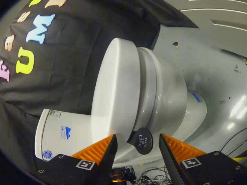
The black cloth wall near <62, 65> or the spot at <137, 168>: which one is nearer the camera? spot at <137, 168>
The spot at <74, 139> or the spot at <136, 37>: which one is nearer the camera? spot at <74, 139>
The spot at <146, 40> or the spot at <179, 147>: which one is nearer the camera? spot at <179, 147>
The spot at <110, 33> or the spot at <219, 36>: which one is nearer the camera? spot at <219, 36>
Any idea how far the spot at <219, 36> is from the spot at <110, 33> in centimetres? 87.7
The spot at <137, 168> is how far from the black cloth wall near <62, 65> in centimetres? 121.7
If you measured straight from the spot at <74, 139> to the spot at <136, 37> with a ruler, what would you get in centimetres? 102.3
